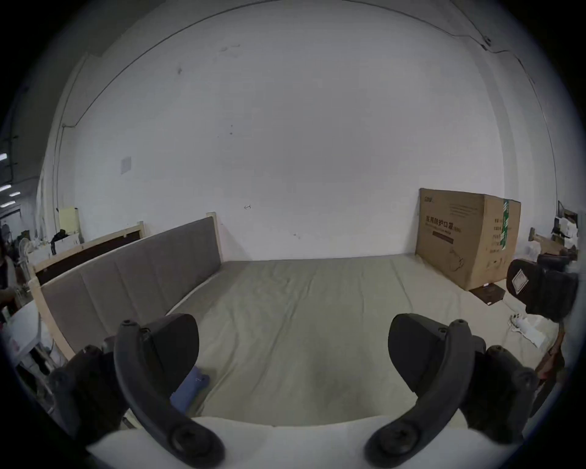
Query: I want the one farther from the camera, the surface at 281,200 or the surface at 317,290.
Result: the surface at 281,200
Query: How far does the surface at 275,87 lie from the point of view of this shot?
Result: approx. 93.2 centimeters
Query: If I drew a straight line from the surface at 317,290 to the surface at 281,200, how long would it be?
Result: approx. 63.1 centimeters
